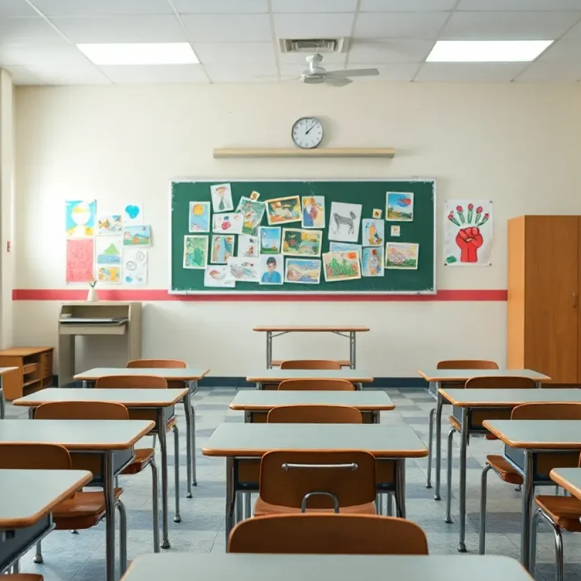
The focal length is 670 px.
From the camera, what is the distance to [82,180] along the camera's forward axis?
24.3 feet

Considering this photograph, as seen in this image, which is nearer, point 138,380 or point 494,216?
point 138,380

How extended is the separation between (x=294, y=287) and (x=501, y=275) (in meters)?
2.28

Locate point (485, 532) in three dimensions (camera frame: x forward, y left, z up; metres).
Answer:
(3.24, -0.96, -1.19)

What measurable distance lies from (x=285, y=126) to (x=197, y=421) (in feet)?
11.3

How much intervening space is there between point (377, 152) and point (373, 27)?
1702mm

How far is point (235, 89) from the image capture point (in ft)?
24.1

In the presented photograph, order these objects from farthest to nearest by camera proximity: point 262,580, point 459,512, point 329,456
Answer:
point 459,512
point 329,456
point 262,580

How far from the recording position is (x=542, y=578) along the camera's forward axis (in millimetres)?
2714

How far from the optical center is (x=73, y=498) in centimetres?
251

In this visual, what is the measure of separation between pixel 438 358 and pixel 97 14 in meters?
4.78

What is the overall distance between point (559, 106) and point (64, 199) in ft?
18.1

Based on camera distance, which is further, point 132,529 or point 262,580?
point 132,529

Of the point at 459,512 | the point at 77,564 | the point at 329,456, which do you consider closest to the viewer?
the point at 329,456

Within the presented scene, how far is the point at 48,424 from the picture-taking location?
2.55m

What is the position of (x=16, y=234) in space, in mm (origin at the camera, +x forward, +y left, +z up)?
(7492, 3053, 627)

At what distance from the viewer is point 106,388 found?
3470mm

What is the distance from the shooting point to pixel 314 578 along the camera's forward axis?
1.19m

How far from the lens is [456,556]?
133cm

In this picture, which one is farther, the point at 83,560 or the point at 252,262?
the point at 252,262

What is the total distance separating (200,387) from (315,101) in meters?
3.40

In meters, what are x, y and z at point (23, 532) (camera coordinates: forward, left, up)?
(1.64, 0.66, -0.60)

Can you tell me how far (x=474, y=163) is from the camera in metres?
7.28
